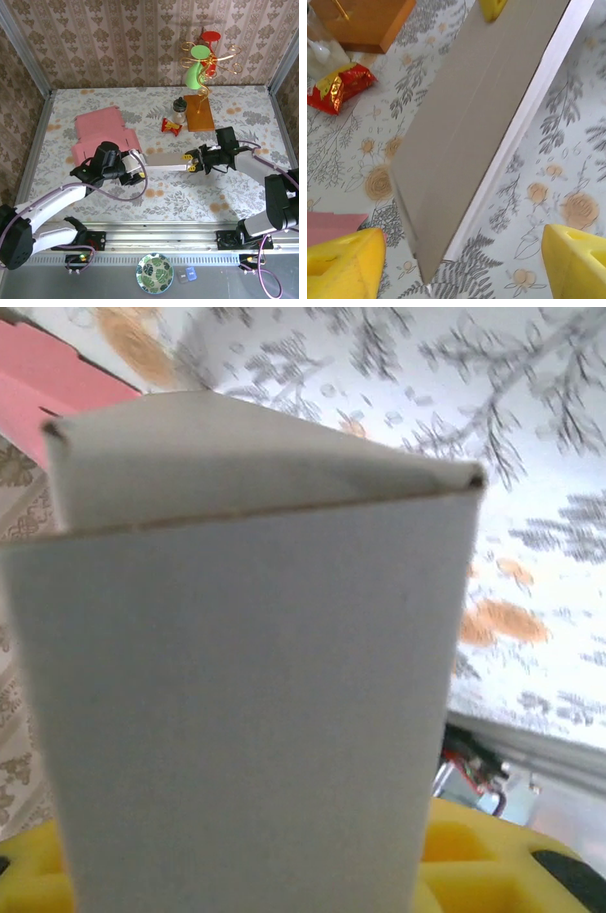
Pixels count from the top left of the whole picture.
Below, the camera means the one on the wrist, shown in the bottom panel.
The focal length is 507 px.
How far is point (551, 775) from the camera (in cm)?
37.0
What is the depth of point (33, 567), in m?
0.042
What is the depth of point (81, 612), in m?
0.044
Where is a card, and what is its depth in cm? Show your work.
Pixel: (247, 680)
Opposite edges: (12, 629), (446, 704)
Apparent size = sqrt((446 - 12)**2 + (704 - 629)**2) = 440 px
Physical size ~ 4.5 cm
Distance = focal length * physical size / apparent size = 507 * 4.5 / 440 = 5.2 cm
